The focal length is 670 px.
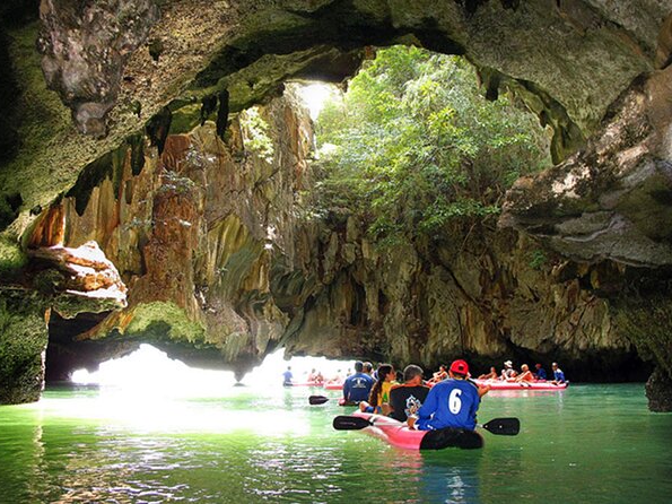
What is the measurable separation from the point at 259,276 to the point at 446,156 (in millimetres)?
7262

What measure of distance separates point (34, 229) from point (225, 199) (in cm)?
875

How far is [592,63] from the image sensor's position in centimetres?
838

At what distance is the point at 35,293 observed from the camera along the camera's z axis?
1114 centimetres

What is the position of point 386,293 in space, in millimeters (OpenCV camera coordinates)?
(2059, 1672, 27276)

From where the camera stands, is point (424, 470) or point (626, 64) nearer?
point (424, 470)

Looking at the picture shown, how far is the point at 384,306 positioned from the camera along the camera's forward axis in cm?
2843

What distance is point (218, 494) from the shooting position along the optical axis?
468 centimetres

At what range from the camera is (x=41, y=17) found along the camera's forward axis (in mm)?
5550

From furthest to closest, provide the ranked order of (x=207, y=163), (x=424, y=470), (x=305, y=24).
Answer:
(x=207, y=163)
(x=305, y=24)
(x=424, y=470)

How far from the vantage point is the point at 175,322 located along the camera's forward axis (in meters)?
19.7

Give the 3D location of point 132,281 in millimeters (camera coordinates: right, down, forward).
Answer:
(-5464, 805, 17999)

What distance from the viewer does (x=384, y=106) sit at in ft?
70.3

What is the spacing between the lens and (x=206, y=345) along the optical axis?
2217cm

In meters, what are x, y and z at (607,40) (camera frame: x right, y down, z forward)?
(3.13, -2.44, 7.80)

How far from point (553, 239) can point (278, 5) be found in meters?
4.46

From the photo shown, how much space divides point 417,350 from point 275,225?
25.6 ft

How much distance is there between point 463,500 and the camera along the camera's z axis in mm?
4460

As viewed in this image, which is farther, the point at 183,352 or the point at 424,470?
the point at 183,352

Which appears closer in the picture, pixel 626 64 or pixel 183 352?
pixel 626 64

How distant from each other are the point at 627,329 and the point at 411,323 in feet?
51.2

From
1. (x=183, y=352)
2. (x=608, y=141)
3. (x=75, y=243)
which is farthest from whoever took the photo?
(x=183, y=352)

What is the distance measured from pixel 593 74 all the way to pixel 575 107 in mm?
927
